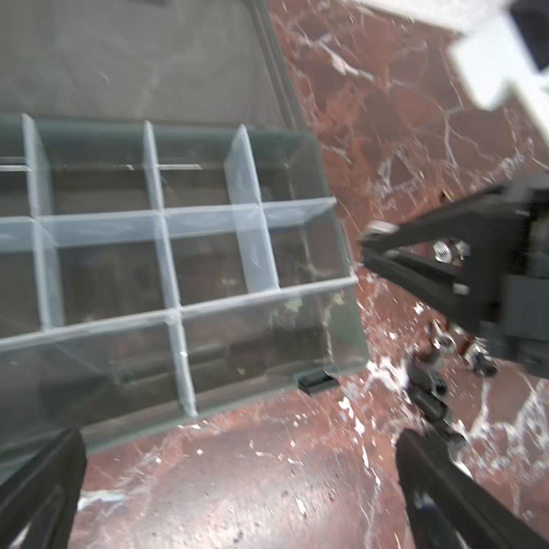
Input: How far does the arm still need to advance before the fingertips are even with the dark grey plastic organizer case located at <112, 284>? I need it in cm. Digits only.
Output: 14.9
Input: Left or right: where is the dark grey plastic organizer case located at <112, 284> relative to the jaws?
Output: left
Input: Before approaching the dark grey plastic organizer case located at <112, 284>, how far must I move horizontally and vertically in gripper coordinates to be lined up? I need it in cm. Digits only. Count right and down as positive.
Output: (-9.9, 2.7)
